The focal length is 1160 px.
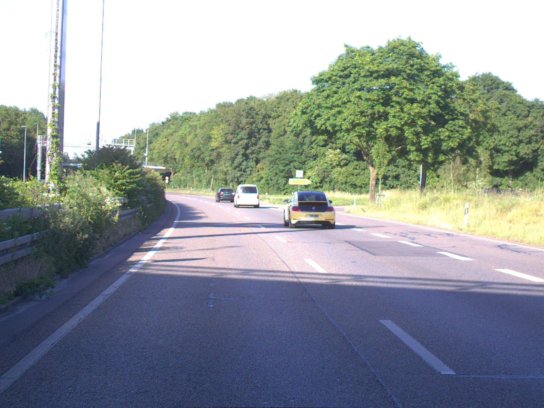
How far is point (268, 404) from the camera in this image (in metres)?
8.11

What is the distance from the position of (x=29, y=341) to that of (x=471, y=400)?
15.6 feet

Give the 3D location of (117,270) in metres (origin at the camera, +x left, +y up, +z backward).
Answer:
(2.74, -1.17, -20.56)

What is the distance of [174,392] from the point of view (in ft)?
27.9

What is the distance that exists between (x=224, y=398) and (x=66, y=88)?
22.4m

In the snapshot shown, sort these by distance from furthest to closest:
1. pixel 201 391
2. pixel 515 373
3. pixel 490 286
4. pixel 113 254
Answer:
pixel 113 254 → pixel 490 286 → pixel 515 373 → pixel 201 391

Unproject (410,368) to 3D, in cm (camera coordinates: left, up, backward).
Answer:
(-118, -138, -988)

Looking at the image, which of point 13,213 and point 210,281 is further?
point 210,281

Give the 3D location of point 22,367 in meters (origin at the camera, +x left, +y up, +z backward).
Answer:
(2.07, -1.34, -9.62)

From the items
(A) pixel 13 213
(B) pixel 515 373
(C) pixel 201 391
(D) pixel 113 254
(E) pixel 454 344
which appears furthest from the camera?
(D) pixel 113 254

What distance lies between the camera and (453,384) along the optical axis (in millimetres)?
9054

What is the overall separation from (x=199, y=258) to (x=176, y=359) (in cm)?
1409

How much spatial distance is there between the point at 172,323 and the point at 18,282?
10.4ft

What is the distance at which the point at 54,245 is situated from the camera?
18292 mm

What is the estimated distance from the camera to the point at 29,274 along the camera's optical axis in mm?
15881

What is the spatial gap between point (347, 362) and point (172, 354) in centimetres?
160

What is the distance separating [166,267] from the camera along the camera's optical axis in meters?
21.6

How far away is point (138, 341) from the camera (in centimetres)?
1133

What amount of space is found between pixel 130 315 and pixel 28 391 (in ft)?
16.8

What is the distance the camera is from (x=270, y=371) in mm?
9630

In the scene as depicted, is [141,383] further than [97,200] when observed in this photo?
No

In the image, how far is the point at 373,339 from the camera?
11.7m

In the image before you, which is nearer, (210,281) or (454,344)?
(454,344)
